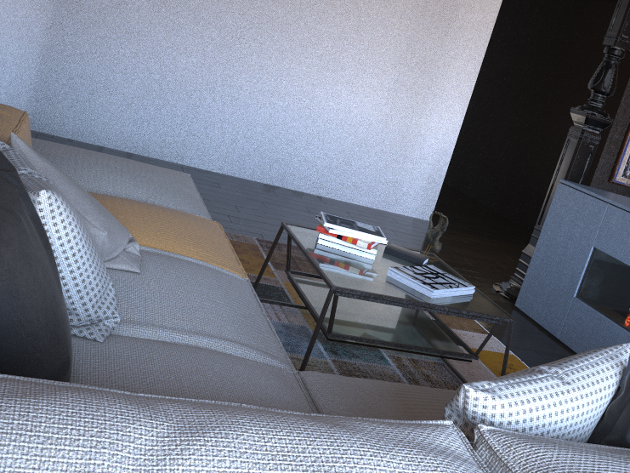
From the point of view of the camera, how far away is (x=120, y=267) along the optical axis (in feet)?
6.87

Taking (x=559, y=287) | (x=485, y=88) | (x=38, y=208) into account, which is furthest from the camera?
(x=485, y=88)

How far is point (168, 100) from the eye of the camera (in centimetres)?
578

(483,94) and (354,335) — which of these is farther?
(483,94)

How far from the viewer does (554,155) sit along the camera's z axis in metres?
7.64

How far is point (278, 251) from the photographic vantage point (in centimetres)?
431

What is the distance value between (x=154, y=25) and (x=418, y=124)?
7.54 ft

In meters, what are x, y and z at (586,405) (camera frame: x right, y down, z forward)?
(0.50, 0.31, 1.39)

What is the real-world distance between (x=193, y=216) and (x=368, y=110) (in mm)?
3440

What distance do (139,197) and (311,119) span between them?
315 cm

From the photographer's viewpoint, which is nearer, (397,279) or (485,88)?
(397,279)

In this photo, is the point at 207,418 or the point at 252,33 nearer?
the point at 207,418

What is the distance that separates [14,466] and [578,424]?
99cm

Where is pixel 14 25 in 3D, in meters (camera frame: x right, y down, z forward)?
(-2.10, -1.48, 5.35)

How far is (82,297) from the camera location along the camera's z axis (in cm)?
168

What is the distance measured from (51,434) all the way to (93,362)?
737 millimetres

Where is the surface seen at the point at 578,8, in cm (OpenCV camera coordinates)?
(276, -238, 772)

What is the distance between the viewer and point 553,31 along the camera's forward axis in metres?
8.07

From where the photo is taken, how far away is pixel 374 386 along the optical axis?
1949 millimetres

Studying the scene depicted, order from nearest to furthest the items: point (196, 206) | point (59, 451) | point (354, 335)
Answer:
1. point (59, 451)
2. point (354, 335)
3. point (196, 206)

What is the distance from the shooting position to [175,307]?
1971mm

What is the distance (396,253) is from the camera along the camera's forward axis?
3234 mm

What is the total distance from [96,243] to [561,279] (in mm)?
3021
